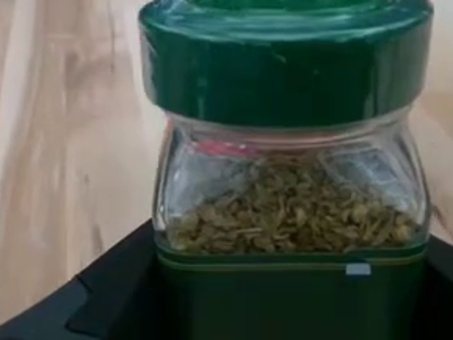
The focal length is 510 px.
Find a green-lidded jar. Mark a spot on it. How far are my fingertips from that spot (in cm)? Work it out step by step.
Where the fingertips would meet: at (285, 239), depth: about 10.9 cm
Green-lidded jar: at (284, 57), depth: about 6.2 cm
Ahead = object depth - fingertip depth = 6.2 - 10.9 = -4.7 cm
Right of the fingertips: about -0.5 cm
Down from the fingertips: about -3.0 cm
Total distance = sqrt(ahead^2 + right^2 + down^2) = sqrt((-4.7)^2 + (-0.5)^2 + (-3.0)^2) = 5.6 cm
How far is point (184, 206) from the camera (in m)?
0.07
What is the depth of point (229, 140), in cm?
6.9
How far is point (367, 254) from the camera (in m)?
0.07
